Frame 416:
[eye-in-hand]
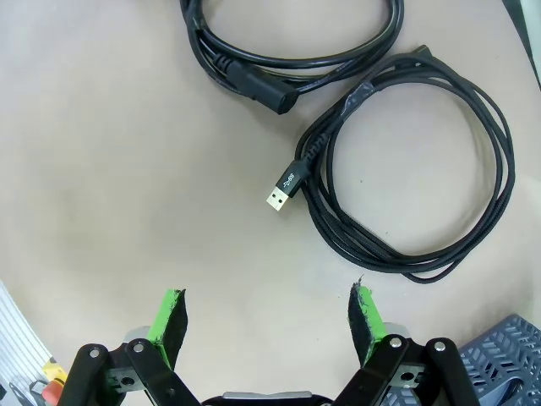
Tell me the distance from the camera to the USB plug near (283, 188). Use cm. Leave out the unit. 20
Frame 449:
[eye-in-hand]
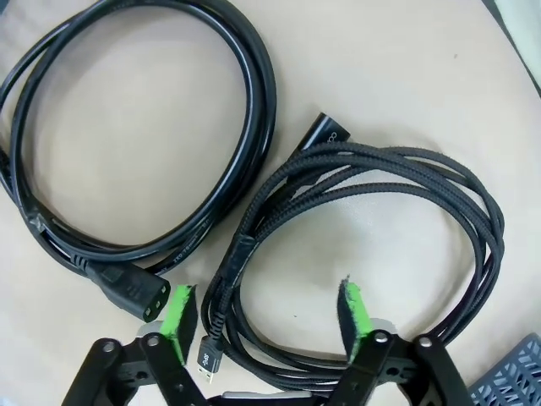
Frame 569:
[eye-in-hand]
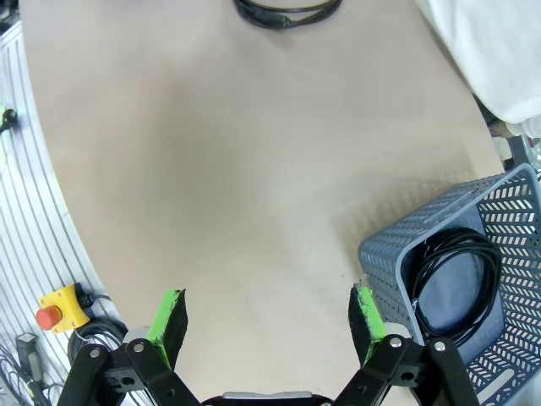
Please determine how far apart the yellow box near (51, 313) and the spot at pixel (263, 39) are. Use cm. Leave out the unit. 53
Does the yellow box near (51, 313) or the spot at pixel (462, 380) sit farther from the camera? yellow box near (51, 313)
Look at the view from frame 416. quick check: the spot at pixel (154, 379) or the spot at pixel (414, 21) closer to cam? spot at pixel (154, 379)
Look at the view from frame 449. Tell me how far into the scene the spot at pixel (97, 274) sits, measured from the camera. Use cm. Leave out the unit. 14
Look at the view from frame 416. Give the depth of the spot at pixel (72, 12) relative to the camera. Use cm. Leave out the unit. 18
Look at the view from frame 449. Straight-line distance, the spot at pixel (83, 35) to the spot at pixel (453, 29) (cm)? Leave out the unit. 20
